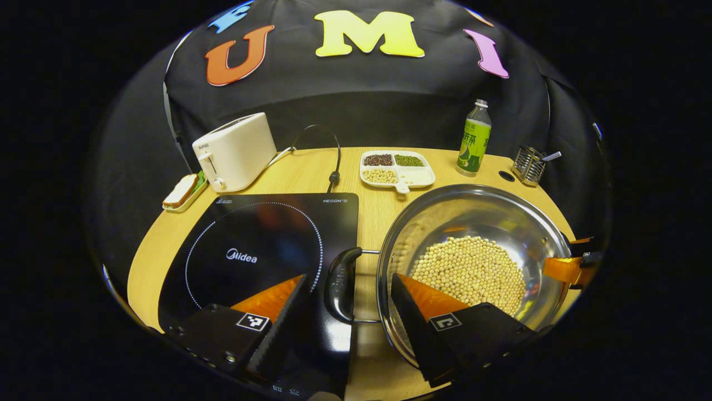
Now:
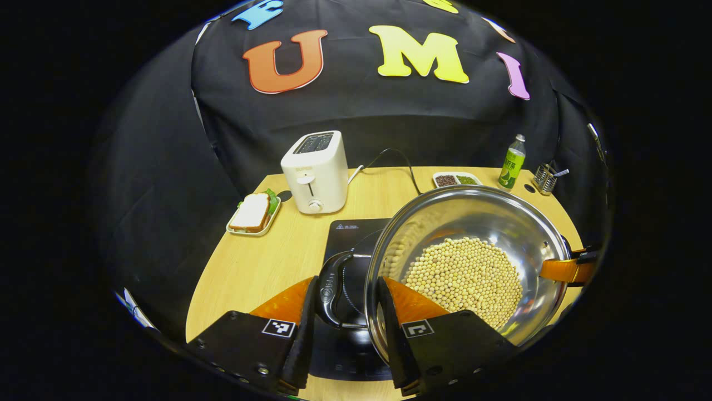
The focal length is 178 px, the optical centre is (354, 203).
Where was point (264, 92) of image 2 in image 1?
[215, 84]
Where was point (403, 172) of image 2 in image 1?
[333, 153]
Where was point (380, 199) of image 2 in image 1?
[288, 179]
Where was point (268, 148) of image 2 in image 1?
hidden
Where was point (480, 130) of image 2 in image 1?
[443, 108]
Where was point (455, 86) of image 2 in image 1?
[408, 61]
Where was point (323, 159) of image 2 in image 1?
[218, 136]
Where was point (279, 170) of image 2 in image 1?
hidden
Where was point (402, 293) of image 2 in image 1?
on the gripper
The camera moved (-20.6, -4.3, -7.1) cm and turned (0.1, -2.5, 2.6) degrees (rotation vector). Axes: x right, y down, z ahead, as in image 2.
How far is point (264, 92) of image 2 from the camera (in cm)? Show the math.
Same point in image 1: (215, 84)
Lens distortion: too large to triangulate
Estimated depth ≈ 44.2 cm
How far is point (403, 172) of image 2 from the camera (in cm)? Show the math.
Same point in image 1: (333, 153)
Lens distortion: too large to triangulate
Estimated depth ≈ 56.1 cm
